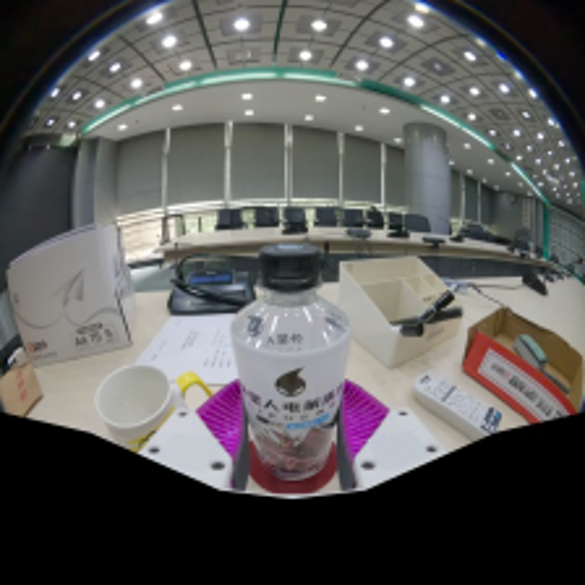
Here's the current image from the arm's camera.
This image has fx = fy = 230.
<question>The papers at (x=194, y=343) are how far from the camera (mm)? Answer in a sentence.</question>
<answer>The depth is 357 mm.</answer>
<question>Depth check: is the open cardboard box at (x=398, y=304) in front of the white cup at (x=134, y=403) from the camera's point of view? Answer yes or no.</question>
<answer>No.</answer>
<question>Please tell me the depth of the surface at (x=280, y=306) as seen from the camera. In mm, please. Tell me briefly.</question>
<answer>Somewhere near 104 mm.</answer>
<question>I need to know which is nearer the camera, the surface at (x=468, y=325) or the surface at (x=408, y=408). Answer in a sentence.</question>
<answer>The nearer one is the surface at (x=408, y=408).</answer>
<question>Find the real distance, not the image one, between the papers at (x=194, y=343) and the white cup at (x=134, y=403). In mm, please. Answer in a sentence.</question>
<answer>I'd say 194 mm.</answer>
